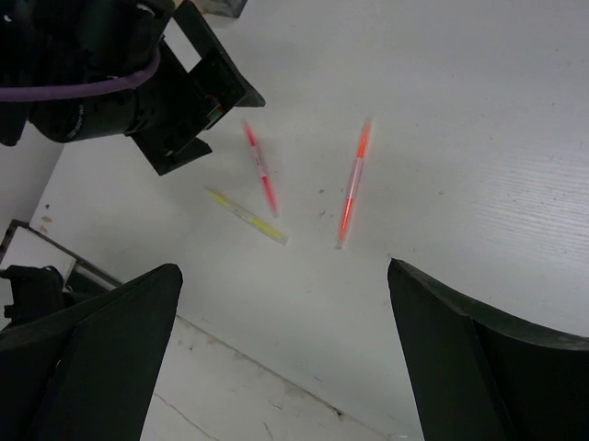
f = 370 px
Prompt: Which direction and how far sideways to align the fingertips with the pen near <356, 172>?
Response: The left/right displacement of the pen near <356, 172> relative to the tool tip is 7.3 centimeters right.

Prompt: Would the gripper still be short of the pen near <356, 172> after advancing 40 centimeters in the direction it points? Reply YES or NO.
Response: NO

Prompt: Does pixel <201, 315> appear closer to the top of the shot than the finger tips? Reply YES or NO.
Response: NO.

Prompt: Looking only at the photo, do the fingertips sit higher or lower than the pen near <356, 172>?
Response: The fingertips are lower in the photo.

